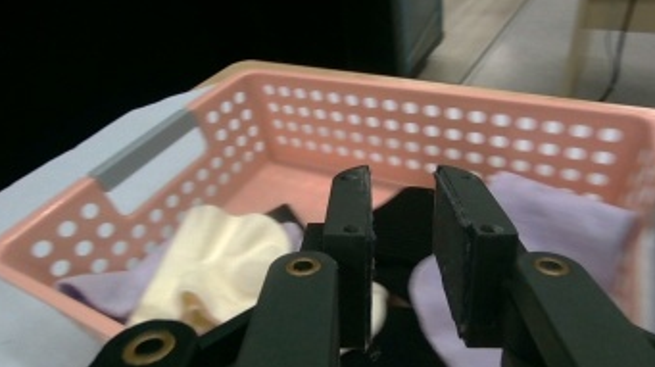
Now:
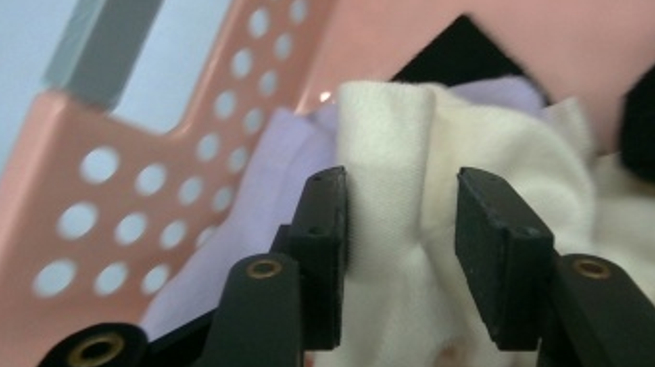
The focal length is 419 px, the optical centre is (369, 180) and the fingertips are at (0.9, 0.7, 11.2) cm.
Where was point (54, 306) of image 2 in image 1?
[31, 263]
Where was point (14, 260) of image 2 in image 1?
[34, 230]
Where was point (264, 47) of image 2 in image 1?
[186, 199]
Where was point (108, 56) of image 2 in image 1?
[118, 172]
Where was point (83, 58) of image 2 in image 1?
[109, 169]
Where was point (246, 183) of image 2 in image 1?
[146, 261]
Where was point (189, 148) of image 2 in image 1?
[129, 226]
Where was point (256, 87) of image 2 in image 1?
[174, 215]
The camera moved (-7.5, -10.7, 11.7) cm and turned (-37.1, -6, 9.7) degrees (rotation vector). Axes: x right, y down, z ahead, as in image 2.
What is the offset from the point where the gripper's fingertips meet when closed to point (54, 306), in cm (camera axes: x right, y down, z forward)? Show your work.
Match in image 1: (31, 263)
Lens distortion: small
Corrected for the turn = (31, 263) rotated by (37.1, 6, -9.7) degrees = (81, 37)
Shift in y = 37 − 306 = -269 px
Pixels from centre = 37 − 180 = -143 px
Depth = (focal length × move down − pixels from centre × move ahead) / shift = (419 × (-10.7) − (-143) × 11.7) / (-269) = (-4483.3 − (-1673.1)) / (-269) = -2810.2 / (-269) = 10.4 cm
Right of the camera = (x − centre x) × depth / focal length = (54 − 369) × 10.4 / 419 = -7.8 cm
Down from the camera = (y − centre y) × depth / focal length = (306 − 180) × 10.4 / 419 = 3.1 cm
Offset = (right, down, depth) − fingertips = (-7.8, 3.1, 10.4) − (0.9, 0.7, 11.2) = (-8.7, 2.4, -0.8) cm
Between the fingers? no
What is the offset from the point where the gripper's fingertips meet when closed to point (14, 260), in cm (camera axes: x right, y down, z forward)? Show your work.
Match in image 1: (34, 230)
Lens distortion: small
Corrected for the turn = (34, 230) rotated by (37.1, 6, -9.7) degrees = (63, 3)
Shift in y = 3 − 260 = -257 px
Pixels from centre = 3 − 180 = -177 px
Depth = (focal length × move down − pixels from centre × move ahead) / shift = (419 × (-10.7) − (-177) × 11.7) / (-257) = (-4483.3 − (-2070.9)) / (-257) = -2412.4 / (-257) = 9.4 cm
Right of the camera = (x − centre x) × depth / focal length = (14 − 369) × 9.4 / 419 = -8.0 cm
Down from the camera = (y − centre y) × depth / focal length = (260 − 180) × 9.4 / 419 = 1.8 cm
Offset = (right, down, depth) − fingertips = (-8.0, 1.8, 9.4) − (0.9, 0.7, 11.2) = (-8.9, 1.1, -1.8) cm
Between the fingers? no
